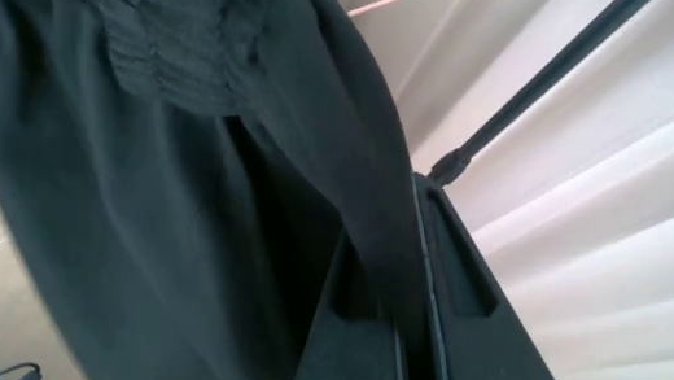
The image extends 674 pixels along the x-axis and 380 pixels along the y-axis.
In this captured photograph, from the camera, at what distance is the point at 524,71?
64.3 cm

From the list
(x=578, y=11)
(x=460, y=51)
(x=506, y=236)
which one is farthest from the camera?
(x=506, y=236)

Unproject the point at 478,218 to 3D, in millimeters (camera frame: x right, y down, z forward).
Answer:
(328, 66, 933)

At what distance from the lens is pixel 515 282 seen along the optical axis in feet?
3.265

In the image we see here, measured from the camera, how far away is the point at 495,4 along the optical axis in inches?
23.74

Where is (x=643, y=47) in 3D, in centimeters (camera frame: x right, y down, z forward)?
(40.2, -18.8, 51.6)

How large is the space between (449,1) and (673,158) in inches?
16.28

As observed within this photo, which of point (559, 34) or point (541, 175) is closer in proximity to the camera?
point (559, 34)

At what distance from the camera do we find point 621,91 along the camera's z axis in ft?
1.864

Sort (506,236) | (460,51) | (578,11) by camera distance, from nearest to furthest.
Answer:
(578,11) < (460,51) < (506,236)

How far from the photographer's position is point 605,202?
2.289 ft

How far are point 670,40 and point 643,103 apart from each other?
93mm

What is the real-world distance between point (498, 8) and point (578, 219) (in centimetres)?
42.6

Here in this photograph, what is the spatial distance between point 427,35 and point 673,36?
0.352m

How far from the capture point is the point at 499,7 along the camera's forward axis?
1.975 feet

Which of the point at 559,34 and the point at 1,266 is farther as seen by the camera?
the point at 1,266

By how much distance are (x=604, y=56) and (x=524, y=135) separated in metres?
0.191

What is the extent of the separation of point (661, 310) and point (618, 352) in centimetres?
23.0

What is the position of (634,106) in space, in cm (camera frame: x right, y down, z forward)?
(43.1, -12.1, 56.9)

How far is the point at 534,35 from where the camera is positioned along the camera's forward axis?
59.6cm

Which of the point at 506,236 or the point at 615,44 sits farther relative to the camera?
the point at 506,236

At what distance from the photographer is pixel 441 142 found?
858 millimetres

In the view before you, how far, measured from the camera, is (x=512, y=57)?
64.1cm
